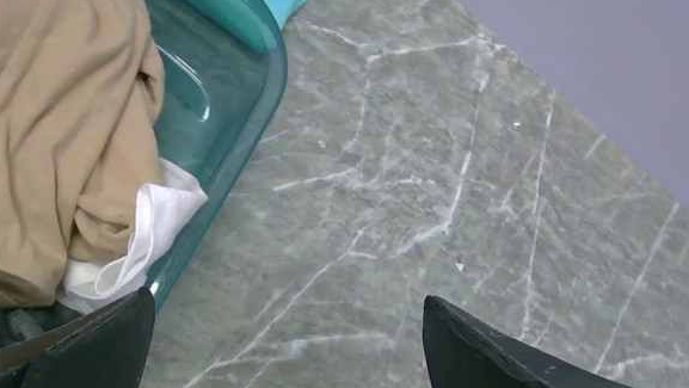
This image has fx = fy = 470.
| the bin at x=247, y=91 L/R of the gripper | Left |
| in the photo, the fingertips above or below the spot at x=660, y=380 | Above |
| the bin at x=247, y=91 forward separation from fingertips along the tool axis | 0.278 m |
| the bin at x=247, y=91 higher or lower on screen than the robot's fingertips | Higher |
